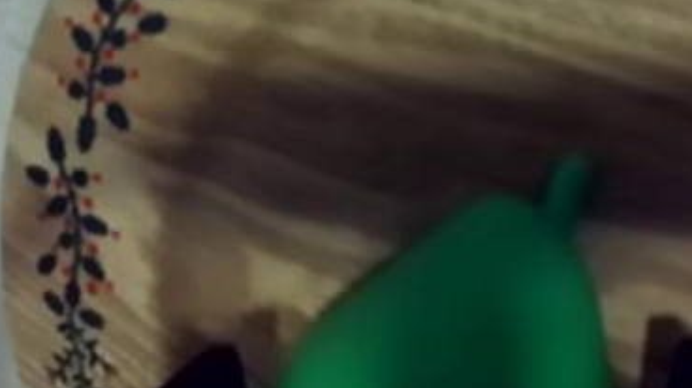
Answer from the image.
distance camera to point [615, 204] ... 15.8 cm
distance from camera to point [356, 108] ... 17.1 cm
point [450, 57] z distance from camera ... 16.2 cm
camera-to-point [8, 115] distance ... 21.7 cm
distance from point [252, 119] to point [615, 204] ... 9.0 cm
